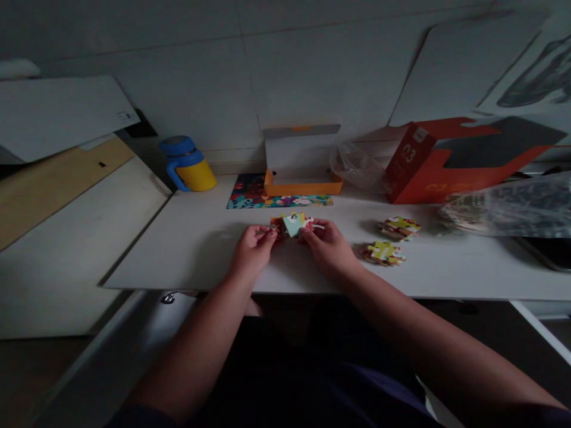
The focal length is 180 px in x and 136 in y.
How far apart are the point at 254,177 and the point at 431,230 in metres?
0.54

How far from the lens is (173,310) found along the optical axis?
0.54m

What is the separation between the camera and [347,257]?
1.048 feet

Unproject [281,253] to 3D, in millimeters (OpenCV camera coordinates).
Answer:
(-9, 117, 410)

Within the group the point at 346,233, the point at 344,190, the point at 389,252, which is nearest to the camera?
the point at 389,252

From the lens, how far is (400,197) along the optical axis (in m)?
0.49

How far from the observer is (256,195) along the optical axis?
1.870 ft

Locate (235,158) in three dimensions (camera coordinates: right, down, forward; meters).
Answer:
(-0.179, -0.259, 0.638)

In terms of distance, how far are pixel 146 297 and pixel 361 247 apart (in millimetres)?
544

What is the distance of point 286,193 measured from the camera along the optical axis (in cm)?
56.3

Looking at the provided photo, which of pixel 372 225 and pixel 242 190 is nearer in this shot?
pixel 372 225

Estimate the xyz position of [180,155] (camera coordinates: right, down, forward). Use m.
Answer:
(-0.292, -0.216, 0.489)

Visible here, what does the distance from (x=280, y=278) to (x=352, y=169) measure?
359 millimetres

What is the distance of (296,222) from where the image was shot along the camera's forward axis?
0.38 meters

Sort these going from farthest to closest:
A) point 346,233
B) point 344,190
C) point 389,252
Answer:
point 344,190 → point 346,233 → point 389,252

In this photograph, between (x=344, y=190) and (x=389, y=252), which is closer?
(x=389, y=252)

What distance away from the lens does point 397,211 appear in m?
0.49

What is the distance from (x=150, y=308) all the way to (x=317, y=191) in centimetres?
61.9

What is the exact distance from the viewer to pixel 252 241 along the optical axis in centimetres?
36.8

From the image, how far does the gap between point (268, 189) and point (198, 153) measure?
0.24 m

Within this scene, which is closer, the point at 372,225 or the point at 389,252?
the point at 389,252

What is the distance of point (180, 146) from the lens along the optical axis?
478mm

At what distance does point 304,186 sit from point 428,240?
0.35 metres
